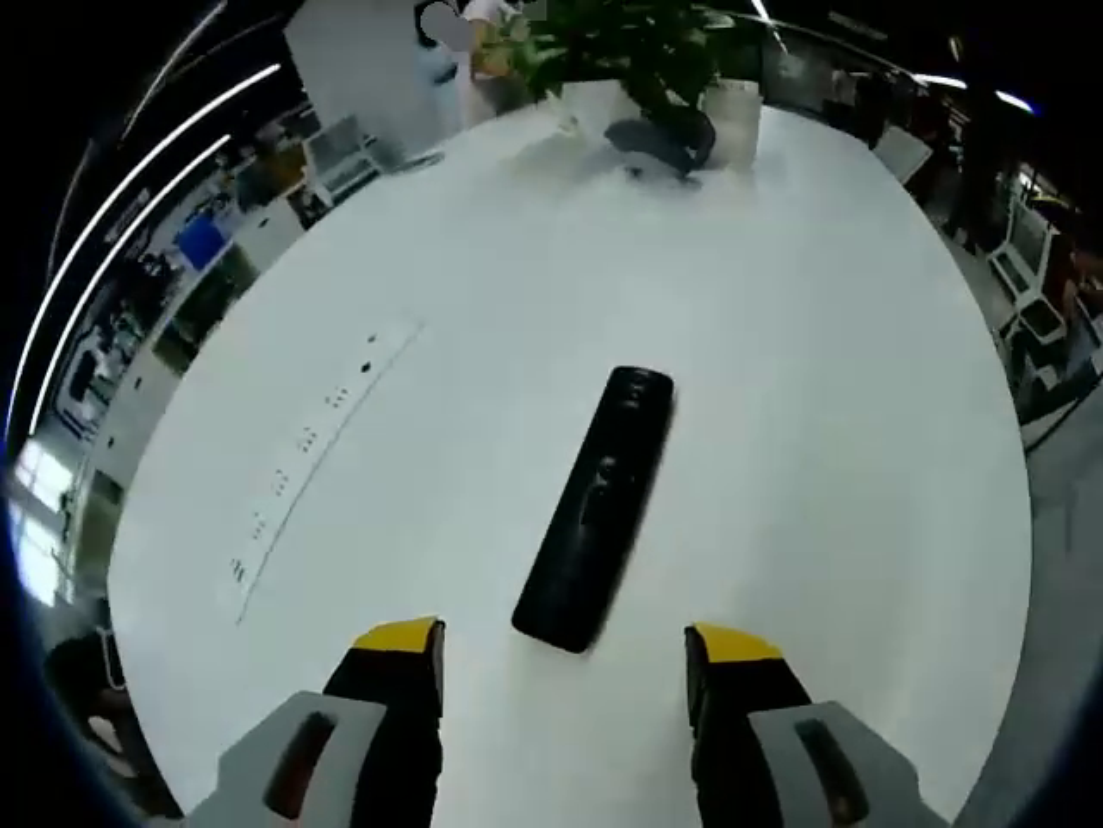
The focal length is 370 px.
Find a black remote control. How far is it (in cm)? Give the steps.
Pixel: (597, 509)
Edge pixels: (562, 491), (640, 523)
Size in pixels = √((640 - 562)² + (523 - 491)²) = 84 px
Real size ≈ 4.2 cm
Distance = focal length · real size / size in pixels = 370 · 4.2 / 84 = 18.5 cm
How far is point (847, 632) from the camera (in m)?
0.13
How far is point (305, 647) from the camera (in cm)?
16.2
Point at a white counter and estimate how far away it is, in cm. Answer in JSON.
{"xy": [828, 380], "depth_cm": 19.7}
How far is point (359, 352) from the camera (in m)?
0.27
